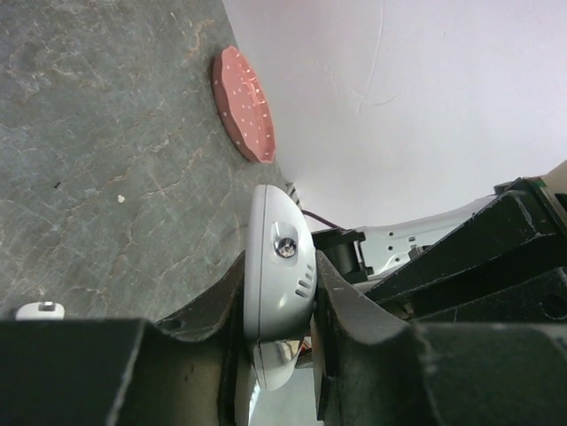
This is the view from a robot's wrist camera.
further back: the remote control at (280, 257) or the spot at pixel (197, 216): the spot at pixel (197, 216)
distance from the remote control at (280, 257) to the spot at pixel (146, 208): 257 mm
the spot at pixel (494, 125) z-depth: 674 mm
